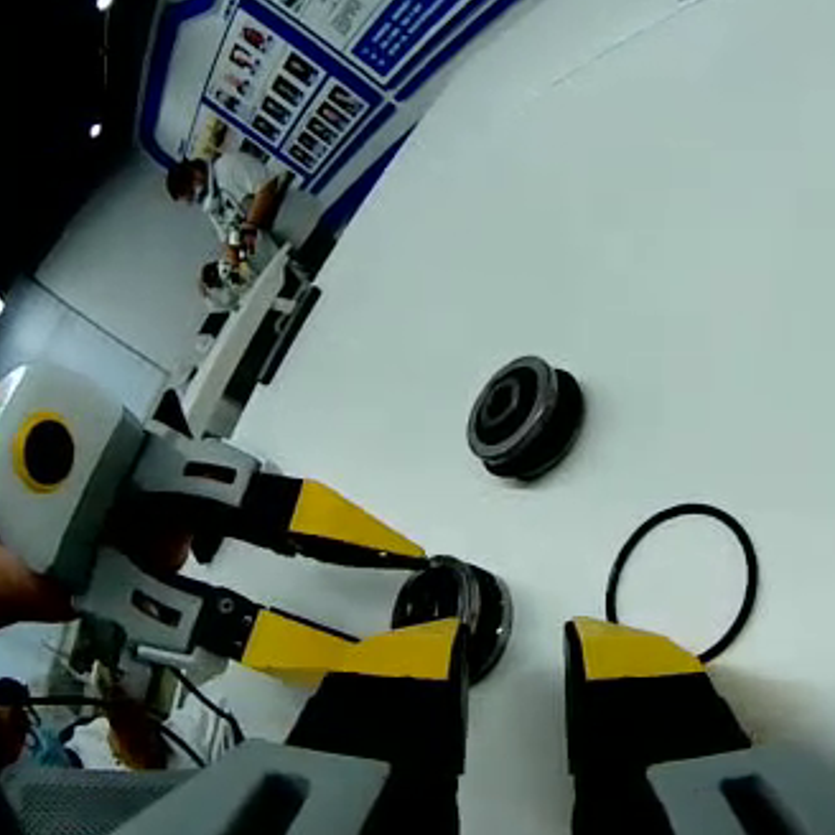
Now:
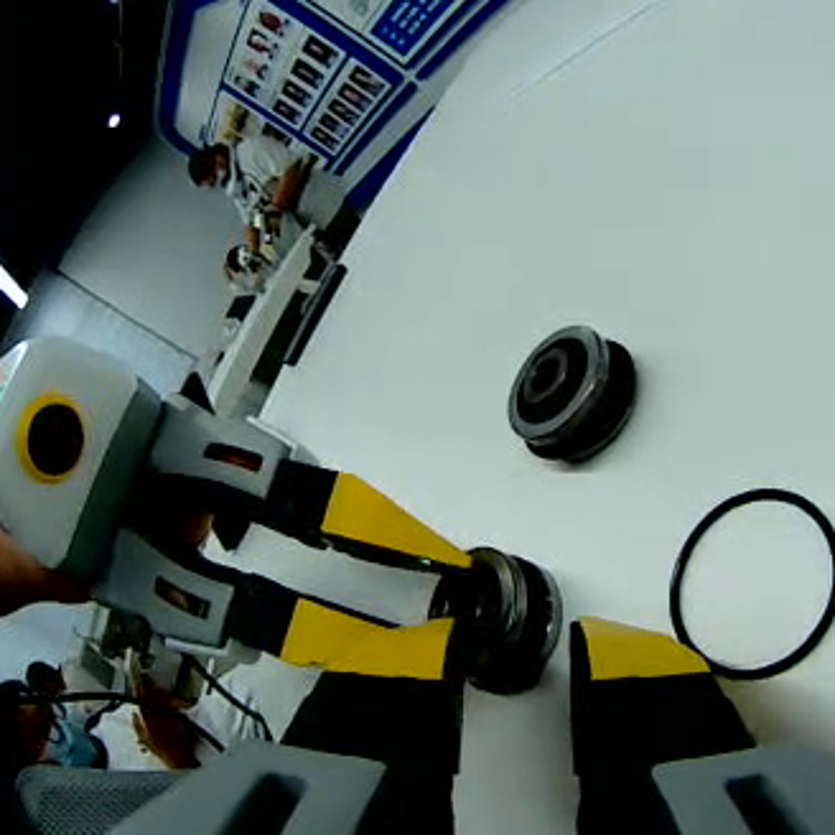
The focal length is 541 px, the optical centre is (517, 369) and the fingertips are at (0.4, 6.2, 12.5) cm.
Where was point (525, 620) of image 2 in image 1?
[477, 624]
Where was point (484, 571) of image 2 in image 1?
[445, 577]
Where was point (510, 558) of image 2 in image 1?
[466, 566]
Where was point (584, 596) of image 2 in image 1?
[532, 601]
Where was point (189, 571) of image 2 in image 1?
[164, 584]
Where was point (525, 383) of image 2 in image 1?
[482, 408]
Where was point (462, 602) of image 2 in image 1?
[423, 608]
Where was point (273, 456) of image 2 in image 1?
[246, 470]
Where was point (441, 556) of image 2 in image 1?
[403, 551]
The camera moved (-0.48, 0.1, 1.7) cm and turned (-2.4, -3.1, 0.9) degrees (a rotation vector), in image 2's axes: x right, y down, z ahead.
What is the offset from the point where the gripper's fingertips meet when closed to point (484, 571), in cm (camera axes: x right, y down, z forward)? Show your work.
In image 1: (445, 577)
Lens distortion: too large to triangulate
Estimated depth: about 14.5 cm
Right of the camera: about -0.9 cm
Down from the camera: about 5.7 cm
From the fingertips = (right, down, depth) - fingertips = (-0.9, 5.7, 14.5) - (0.4, 6.2, 12.5) = (-1.3, -0.5, 2.0) cm
Between the fingers? no
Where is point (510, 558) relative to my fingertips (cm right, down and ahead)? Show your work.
In image 1: (466, 566)
Lens distortion: too large to triangulate
Estimated depth: about 14.6 cm
Right of the camera: about -0.2 cm
Down from the camera: about 5.3 cm
From the fingertips = (right, down, depth) - fingertips = (-0.2, 5.3, 14.6) - (0.4, 6.2, 12.5) = (-0.6, -0.9, 2.1) cm
Between the fingers? no
